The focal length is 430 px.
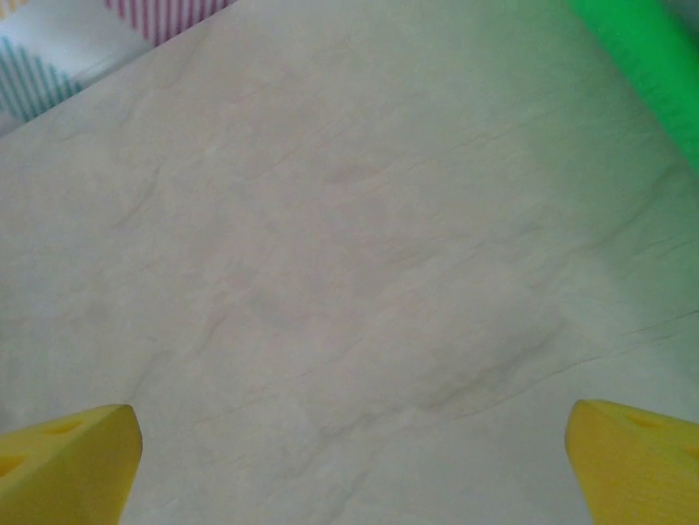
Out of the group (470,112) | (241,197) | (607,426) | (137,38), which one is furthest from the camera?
(137,38)

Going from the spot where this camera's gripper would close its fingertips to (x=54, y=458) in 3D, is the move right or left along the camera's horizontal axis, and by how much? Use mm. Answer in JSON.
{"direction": "left", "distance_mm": 49}

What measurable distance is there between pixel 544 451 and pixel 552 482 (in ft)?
0.049

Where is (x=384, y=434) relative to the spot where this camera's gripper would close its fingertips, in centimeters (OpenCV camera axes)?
(2.2, 6.4, 15.6)

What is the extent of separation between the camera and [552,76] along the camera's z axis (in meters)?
0.247

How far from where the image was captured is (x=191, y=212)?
1.086 ft

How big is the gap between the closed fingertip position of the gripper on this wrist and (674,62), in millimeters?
149

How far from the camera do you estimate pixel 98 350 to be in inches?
13.52

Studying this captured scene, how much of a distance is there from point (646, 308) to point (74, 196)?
1.441 ft

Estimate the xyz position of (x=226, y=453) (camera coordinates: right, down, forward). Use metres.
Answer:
(-0.079, 0.126, 0.285)

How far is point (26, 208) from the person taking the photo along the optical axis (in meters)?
0.410

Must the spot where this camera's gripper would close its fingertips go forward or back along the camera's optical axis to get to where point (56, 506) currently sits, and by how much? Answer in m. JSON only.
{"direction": "back", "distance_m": 0.023}

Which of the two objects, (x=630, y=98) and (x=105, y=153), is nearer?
(x=630, y=98)

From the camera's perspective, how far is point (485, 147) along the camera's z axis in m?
0.255

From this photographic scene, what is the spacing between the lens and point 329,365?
0.268 metres

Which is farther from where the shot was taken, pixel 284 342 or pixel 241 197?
pixel 241 197

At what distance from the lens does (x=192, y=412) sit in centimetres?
30.0

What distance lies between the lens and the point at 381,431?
9.82 inches

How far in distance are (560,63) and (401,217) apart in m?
0.126

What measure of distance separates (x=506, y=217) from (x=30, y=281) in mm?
410

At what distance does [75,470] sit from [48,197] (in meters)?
0.411

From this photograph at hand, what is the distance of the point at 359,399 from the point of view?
0.257 metres

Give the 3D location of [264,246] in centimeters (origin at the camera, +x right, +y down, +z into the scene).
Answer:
(-5.6, -1.2, 30.1)

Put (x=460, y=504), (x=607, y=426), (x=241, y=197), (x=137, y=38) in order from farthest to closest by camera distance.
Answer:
(x=137, y=38) > (x=241, y=197) > (x=460, y=504) > (x=607, y=426)

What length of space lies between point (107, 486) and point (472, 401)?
0.193m

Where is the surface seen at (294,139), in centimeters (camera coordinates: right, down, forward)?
(-3.6, -8.9, 30.7)

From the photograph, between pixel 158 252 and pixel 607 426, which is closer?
pixel 607 426
